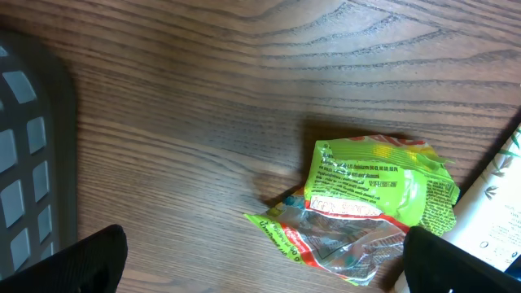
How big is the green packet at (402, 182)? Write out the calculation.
Actual size ≈ 9.9 cm
Edge pixels: (311, 167), (458, 192)
Apparent size = sqrt((458 - 311)^2 + (192 - 167)^2) = 149 px
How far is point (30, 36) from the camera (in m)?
0.191
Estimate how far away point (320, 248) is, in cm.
20.4
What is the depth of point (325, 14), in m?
0.172
